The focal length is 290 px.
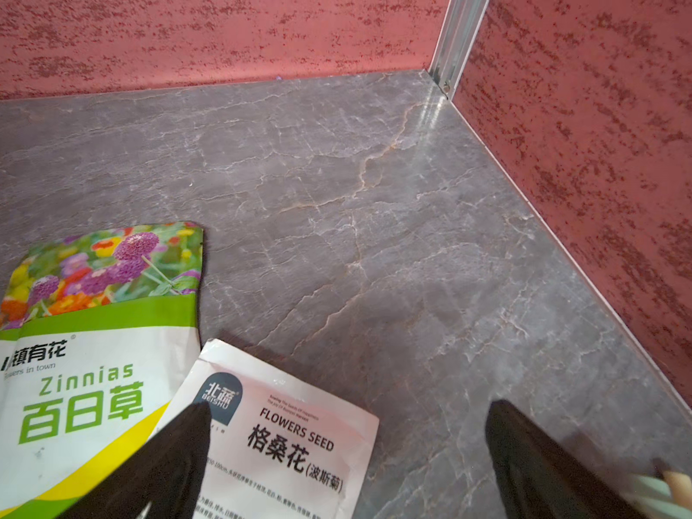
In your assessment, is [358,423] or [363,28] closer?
[358,423]

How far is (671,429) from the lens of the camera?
182mm

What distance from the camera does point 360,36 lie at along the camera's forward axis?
0.369 m

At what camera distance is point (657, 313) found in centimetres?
25.1

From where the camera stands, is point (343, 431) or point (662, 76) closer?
point (343, 431)

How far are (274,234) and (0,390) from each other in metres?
0.174

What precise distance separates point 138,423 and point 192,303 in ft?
0.220

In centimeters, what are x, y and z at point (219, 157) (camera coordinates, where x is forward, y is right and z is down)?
(26.9, -11.9, -8.9)

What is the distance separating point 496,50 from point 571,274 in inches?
10.41

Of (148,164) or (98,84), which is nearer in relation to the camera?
(148,164)

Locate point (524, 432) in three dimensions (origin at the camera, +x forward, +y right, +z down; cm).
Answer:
(7.8, 4.7, 4.3)

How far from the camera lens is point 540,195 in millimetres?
334

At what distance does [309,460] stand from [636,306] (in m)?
0.308

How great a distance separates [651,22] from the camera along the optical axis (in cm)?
21.0

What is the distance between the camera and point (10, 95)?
0.314 meters

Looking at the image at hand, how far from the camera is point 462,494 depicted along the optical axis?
0.516 feet

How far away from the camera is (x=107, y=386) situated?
6.45 inches
